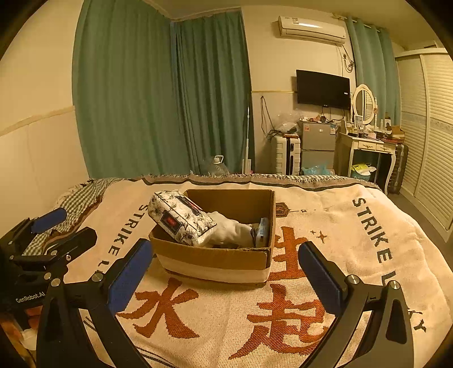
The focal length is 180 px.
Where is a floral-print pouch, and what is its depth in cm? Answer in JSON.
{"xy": [184, 221], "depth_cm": 27.6}
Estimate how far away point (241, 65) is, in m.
1.77
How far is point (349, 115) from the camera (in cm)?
164.6
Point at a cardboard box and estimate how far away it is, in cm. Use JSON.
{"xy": [246, 265], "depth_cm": 25.2}
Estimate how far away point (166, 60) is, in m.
1.56
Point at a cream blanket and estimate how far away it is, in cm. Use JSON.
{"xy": [183, 322], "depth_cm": 22.8}
